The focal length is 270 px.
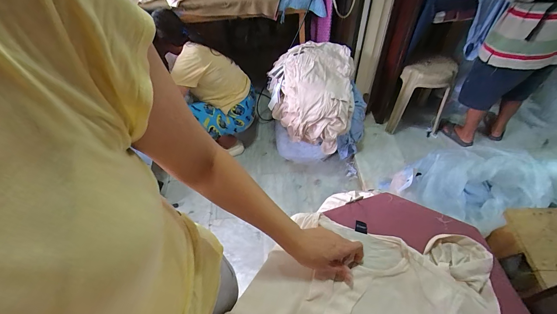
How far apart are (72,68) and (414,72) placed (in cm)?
168.6

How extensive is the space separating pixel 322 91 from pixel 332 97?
0.069 meters

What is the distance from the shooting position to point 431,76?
4.755 ft

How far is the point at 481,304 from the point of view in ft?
1.384

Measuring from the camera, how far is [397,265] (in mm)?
497

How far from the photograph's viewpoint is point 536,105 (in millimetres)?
1763

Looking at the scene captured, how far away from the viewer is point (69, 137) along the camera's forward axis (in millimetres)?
181

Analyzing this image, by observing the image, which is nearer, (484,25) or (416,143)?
(484,25)

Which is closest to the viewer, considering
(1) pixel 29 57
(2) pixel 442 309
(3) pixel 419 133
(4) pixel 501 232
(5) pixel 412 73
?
(1) pixel 29 57

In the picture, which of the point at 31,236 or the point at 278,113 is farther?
the point at 278,113

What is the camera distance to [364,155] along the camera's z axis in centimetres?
166.4

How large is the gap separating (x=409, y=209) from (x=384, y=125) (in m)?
1.363

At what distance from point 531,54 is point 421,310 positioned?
139.4 cm

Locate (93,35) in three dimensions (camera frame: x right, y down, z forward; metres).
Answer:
(-0.123, -0.081, 0.177)

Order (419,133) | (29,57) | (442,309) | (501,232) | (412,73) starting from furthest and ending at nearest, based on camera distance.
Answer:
(419,133) → (412,73) → (501,232) → (442,309) → (29,57)

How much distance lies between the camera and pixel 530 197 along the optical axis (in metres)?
1.043

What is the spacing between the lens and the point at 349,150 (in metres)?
1.581

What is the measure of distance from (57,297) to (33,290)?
16 millimetres

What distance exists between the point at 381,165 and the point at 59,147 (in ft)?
5.321

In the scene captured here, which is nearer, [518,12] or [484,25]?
[518,12]

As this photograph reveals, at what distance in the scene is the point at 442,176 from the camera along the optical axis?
1.146m

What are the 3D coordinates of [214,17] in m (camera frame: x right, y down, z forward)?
(-0.374, -0.815, 1.555)

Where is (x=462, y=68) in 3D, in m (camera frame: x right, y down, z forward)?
(1.038, -0.496, 1.503)
